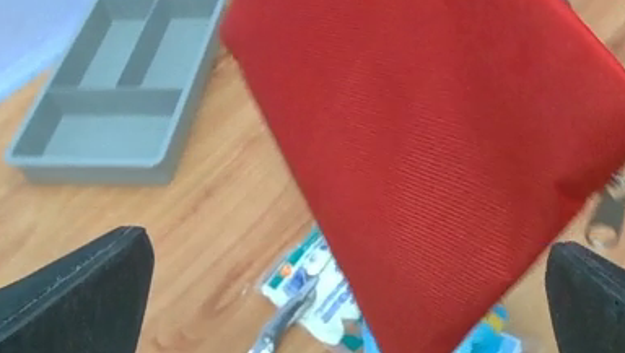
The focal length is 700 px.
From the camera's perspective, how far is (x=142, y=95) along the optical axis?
631mm

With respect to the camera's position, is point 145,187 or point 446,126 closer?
point 446,126

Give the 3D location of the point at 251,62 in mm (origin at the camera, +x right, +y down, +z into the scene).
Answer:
(-25, -47, 291)

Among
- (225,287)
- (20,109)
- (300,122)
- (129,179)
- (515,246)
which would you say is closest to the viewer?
(515,246)

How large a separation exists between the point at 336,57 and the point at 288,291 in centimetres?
27.9

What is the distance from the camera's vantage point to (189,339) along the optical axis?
494 millimetres

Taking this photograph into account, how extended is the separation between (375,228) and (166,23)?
1.826ft

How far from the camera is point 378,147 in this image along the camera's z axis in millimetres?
224

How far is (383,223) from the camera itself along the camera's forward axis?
225 millimetres

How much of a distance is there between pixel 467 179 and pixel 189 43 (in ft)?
1.817

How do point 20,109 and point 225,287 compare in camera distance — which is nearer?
point 225,287

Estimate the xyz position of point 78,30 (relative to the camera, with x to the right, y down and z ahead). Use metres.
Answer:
(-0.228, -0.144, 0.698)

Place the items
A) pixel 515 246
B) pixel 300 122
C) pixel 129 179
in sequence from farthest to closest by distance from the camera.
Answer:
pixel 129 179 > pixel 300 122 > pixel 515 246

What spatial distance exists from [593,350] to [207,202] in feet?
1.545

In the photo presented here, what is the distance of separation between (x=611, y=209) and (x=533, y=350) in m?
0.128

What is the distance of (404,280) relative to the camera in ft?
0.717

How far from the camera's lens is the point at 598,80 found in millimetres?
159

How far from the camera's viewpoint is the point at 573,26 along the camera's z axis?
164mm

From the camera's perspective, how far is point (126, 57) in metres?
0.707

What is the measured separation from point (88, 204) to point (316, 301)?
0.226m

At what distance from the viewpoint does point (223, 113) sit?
0.638m

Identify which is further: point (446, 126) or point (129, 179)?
point (129, 179)

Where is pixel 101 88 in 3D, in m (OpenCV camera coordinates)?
(-0.187, -0.079, 0.636)
